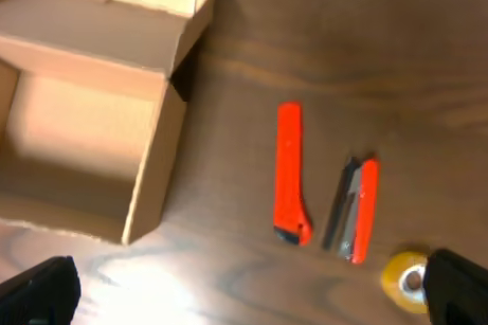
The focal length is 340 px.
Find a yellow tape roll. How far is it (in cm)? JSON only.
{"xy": [404, 269], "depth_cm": 33.6}
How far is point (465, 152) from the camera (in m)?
0.36
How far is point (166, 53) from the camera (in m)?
0.29
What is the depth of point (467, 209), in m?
0.36
